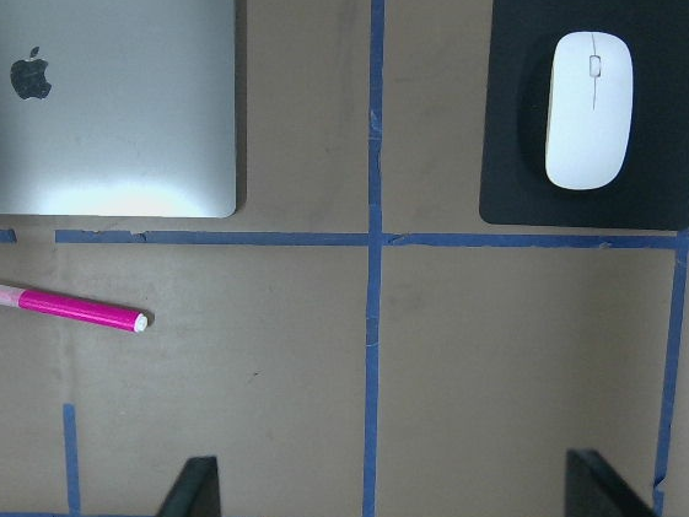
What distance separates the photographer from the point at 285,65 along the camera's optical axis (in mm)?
425

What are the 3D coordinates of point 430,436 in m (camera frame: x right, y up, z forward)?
(0.070, -0.145, 0.463)

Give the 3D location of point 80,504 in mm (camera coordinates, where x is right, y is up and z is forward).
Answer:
(-222, -206, 478)

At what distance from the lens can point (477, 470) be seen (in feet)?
1.53

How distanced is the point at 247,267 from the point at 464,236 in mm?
170

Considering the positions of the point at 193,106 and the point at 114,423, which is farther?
the point at 114,423

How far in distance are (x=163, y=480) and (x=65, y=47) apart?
349 millimetres

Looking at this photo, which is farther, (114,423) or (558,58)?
(114,423)

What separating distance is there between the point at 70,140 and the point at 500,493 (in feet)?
1.44

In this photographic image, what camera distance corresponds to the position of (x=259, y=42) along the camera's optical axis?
0.42 m

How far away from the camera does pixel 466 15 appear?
41.7cm

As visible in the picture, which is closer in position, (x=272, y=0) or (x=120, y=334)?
(x=272, y=0)

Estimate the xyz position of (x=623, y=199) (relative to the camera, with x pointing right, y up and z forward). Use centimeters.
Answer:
(21.2, 4.5, 43.4)

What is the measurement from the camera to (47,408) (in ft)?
1.53

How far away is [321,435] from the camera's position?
1.524 feet

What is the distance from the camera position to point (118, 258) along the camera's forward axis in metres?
0.45

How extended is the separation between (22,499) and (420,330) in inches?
14.28

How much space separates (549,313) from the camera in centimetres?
44.7

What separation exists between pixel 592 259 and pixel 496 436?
160mm

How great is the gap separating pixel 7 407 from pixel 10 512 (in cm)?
9.4

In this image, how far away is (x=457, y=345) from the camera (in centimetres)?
45.2
